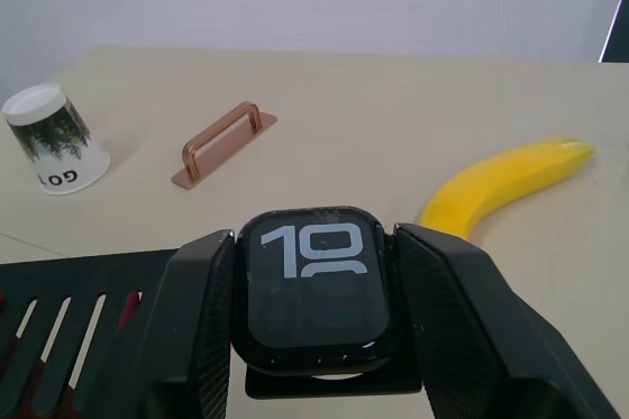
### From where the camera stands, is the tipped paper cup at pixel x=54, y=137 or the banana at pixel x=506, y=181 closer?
The banana.

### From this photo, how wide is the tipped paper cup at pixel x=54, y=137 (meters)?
Around 0.063 meters.

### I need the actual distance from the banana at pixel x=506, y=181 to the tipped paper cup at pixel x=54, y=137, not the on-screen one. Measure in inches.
Around 15.6 inches.

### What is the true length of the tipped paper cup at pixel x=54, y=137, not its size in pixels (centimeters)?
Around 11.4 centimeters.

